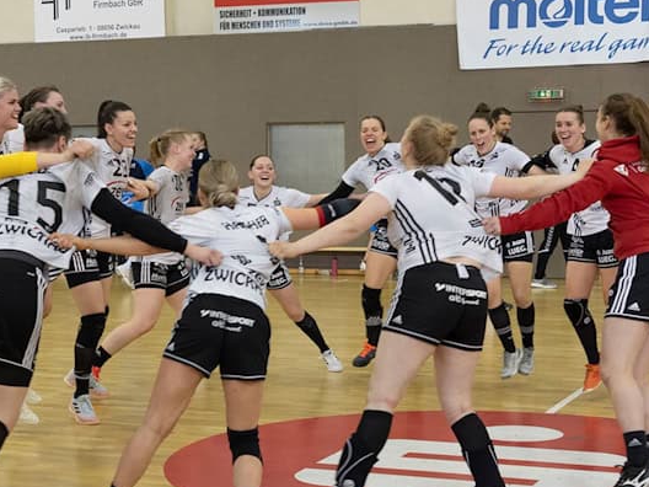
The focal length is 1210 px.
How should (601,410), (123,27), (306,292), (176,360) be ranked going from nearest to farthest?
(176,360) < (601,410) < (306,292) < (123,27)

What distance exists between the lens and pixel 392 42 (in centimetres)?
1616

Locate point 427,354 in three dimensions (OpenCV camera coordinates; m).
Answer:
(0.39, 0.43, 4.64)

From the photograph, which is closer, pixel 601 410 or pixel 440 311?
pixel 440 311

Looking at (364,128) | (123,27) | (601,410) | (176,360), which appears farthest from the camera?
(123,27)

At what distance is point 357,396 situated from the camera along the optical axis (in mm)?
7637

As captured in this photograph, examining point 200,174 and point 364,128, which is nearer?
point 200,174

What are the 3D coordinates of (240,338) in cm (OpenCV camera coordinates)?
(-30, 34, 435)

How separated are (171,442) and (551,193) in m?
2.54

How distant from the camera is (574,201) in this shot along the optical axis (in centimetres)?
487

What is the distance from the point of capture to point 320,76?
648 inches

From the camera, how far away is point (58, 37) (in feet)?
57.2

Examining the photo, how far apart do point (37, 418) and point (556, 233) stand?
963 cm

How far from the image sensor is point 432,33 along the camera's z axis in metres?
16.0

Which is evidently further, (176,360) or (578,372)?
(578,372)

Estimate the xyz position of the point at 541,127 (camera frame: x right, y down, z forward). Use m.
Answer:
(2.80, -1.50, 15.67)

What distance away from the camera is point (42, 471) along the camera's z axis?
579 centimetres

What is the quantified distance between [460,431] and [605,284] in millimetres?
3558

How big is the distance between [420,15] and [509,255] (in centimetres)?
813

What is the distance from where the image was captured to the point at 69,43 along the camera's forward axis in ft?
57.0

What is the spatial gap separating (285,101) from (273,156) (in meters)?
0.82

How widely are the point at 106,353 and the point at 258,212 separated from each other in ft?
10.1

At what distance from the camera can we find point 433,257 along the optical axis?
4601mm
